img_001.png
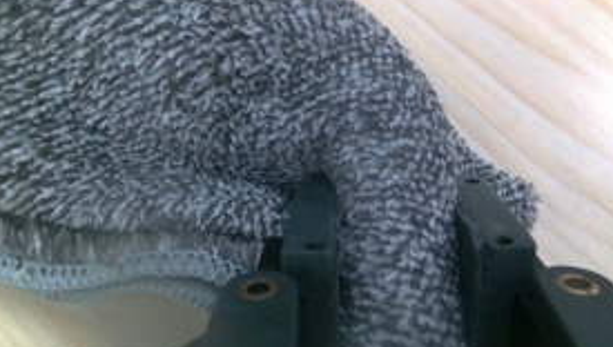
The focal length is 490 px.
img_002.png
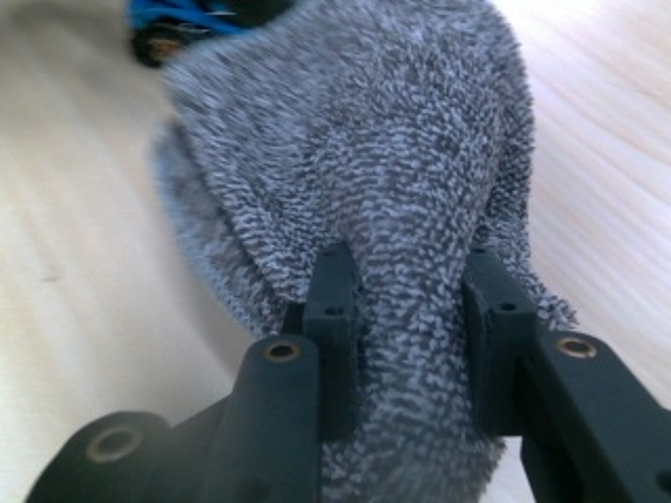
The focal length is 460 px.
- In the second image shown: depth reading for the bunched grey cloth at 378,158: 3.9 in
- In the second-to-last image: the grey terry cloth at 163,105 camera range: 3.2 in
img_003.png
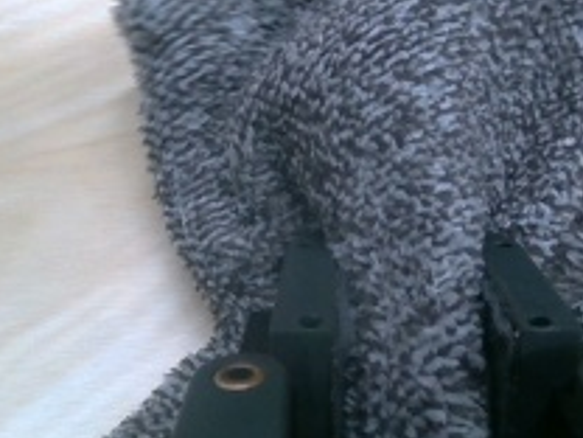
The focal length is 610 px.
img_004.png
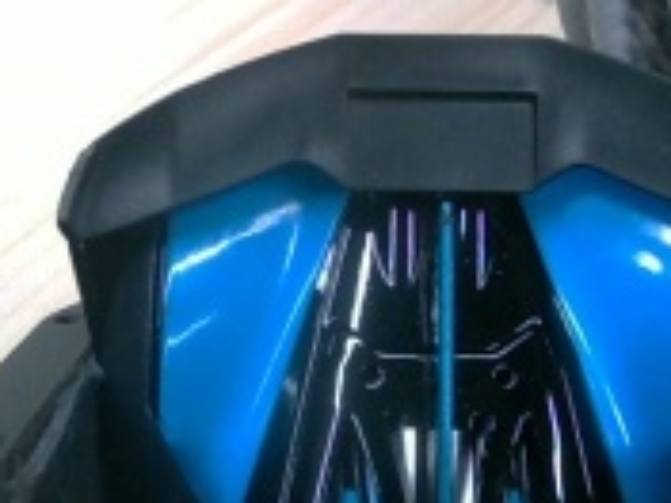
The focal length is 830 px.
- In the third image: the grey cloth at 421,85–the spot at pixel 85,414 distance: 3.1 in
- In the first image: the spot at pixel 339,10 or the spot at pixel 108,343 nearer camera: The spot at pixel 339,10
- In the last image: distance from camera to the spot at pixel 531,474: 2.8 in
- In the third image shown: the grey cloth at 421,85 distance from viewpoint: 3.3 in
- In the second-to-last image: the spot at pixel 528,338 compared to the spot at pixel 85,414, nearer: The spot at pixel 528,338
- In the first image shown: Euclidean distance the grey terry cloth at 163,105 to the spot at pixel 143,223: 0.8 in
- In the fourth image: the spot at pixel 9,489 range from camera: 2.4 in
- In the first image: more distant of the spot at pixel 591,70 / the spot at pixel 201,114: The spot at pixel 591,70
